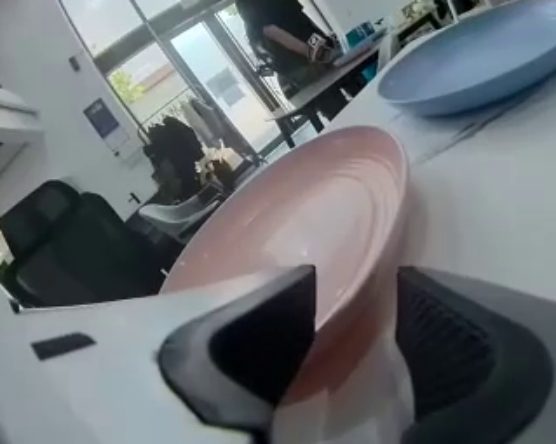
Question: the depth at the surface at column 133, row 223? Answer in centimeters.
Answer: I'd estimate 365.7 centimeters.

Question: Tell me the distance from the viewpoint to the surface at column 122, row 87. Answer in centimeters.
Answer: I'd say 336.9 centimeters.

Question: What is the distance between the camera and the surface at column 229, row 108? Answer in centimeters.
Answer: It's about 389.0 centimeters away.

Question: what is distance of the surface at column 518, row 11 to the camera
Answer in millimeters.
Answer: Depth: 159 millimeters.

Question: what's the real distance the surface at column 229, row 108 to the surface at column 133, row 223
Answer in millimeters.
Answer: Estimated: 2125 millimeters.

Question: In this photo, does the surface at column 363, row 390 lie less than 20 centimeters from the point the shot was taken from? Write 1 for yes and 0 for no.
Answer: 1

